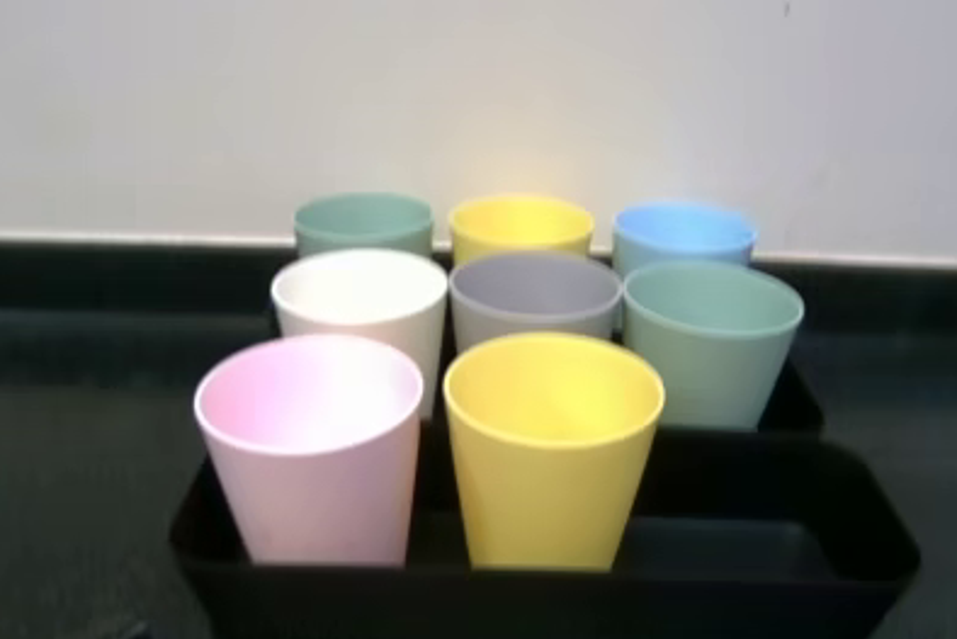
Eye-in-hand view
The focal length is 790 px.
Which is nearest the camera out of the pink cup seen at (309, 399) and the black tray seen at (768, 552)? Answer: The pink cup
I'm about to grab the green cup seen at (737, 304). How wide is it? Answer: Around 6.7 cm
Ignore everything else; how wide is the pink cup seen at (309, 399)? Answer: Around 6.5 cm
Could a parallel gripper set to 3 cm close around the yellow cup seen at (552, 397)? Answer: No
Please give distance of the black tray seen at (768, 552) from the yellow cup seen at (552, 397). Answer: Around 12.0 cm
